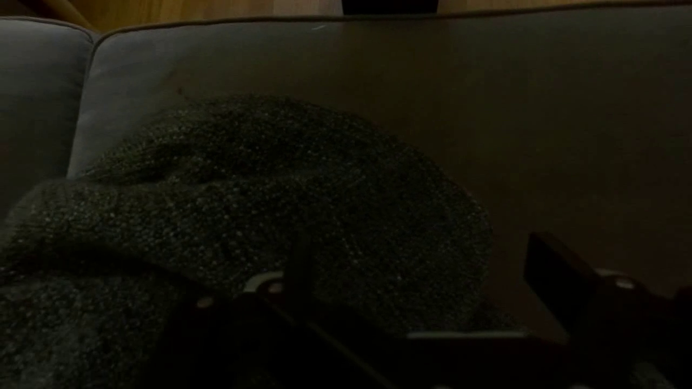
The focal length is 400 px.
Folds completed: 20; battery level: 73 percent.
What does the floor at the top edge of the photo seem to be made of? It seems to be made of wood.
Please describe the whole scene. In dim light, a dark, rumpled, coarsely woven cloth lies on a greyish upholstered seat with piped edges. A strip of brown floor and part of a black object show at the top. Dark gripper parts fill much of the bottom edge.
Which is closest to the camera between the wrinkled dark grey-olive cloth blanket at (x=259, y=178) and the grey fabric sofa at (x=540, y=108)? wrinkled dark grey-olive cloth blanket
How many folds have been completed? 20 folds
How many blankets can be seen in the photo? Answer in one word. One
